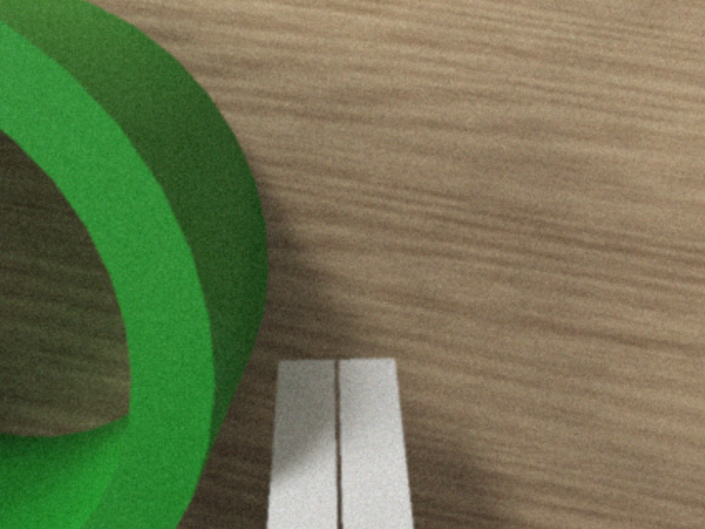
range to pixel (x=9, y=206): 14 centimeters
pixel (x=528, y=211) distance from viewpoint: 14 centimeters
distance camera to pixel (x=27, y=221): 14 centimeters
